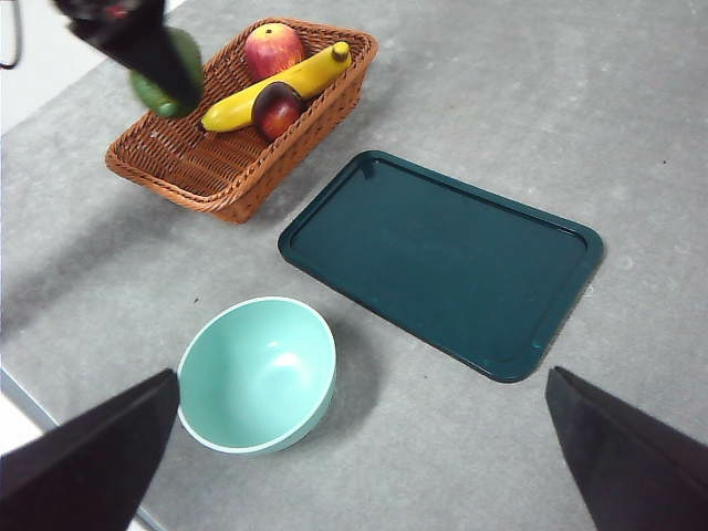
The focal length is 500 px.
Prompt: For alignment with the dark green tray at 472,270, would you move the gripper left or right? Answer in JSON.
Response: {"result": "right"}

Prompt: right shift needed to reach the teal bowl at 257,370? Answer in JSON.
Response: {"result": false}

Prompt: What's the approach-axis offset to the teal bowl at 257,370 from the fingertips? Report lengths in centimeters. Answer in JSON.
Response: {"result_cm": 24.6}

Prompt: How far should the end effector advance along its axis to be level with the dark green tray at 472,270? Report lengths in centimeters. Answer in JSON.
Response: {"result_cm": 29.8}

